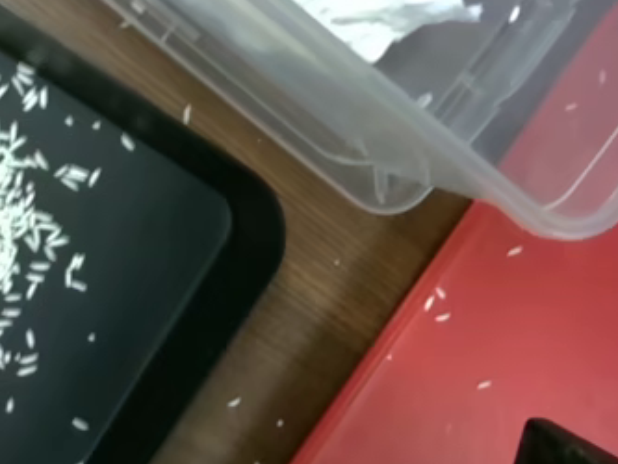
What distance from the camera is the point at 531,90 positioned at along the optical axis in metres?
0.254

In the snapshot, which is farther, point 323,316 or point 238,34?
point 323,316

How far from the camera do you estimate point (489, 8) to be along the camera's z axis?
25.1cm

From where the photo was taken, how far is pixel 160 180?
22.2 centimetres

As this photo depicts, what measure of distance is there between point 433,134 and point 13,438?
18.9 centimetres

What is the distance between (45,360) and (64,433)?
0.100 ft

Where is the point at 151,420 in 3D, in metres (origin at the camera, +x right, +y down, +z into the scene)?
(-0.061, 0.073, 0.226)

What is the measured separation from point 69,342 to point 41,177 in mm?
63

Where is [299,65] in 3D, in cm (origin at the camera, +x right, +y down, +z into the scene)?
(-0.4, -5.9, 21.5)

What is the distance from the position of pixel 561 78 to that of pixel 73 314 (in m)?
0.213

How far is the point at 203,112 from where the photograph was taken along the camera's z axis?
0.226 metres

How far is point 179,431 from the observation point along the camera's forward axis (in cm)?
24.0

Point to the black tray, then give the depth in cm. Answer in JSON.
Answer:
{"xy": [149, 301], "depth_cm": 22.7}

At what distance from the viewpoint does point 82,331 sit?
0.722 ft

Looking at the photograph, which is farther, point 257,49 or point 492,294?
point 492,294

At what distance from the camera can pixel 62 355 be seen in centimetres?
21.9

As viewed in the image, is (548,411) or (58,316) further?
(548,411)

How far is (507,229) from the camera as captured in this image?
27.1cm
